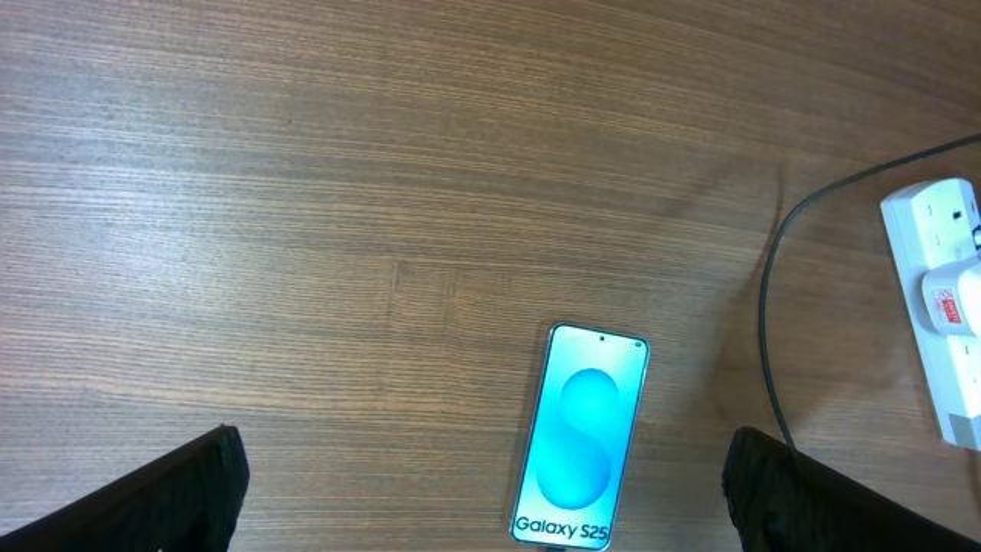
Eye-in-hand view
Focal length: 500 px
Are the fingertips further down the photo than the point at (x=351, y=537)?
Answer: No.
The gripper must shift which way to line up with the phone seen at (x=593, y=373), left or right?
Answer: Going by the photo, right.
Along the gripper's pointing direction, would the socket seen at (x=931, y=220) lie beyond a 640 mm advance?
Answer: No.
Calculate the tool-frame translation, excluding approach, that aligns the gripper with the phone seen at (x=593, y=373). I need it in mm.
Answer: In the gripper's own frame, pointing the fingers straight at the phone seen at (x=593, y=373) calls for a shift of 68 mm to the right and 129 mm down.
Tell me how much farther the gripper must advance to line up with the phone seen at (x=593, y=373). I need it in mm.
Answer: Something like 196 mm.
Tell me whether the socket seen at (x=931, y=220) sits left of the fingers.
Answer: No.
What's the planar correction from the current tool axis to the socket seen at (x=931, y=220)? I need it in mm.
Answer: It's 317 mm to the right and 46 mm down in the gripper's frame.
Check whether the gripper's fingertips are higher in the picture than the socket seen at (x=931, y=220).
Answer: No.
